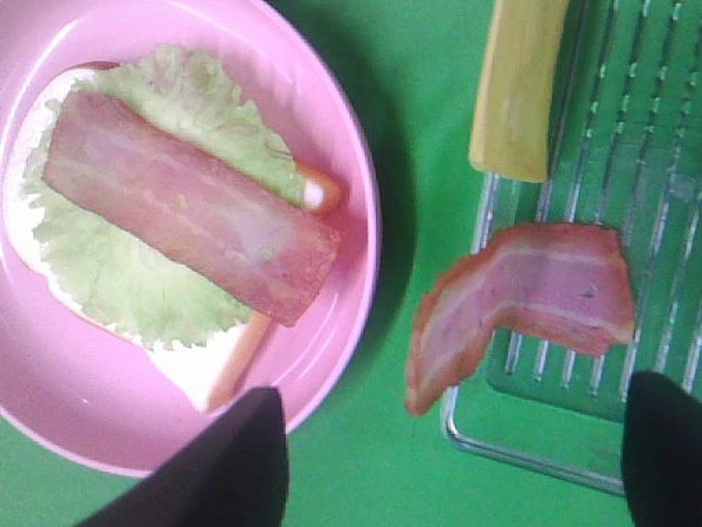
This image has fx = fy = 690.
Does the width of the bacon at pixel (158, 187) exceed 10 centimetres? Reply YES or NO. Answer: NO
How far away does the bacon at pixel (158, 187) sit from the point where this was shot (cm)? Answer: 27.4 centimetres
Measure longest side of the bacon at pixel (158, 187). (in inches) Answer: 5.1 inches
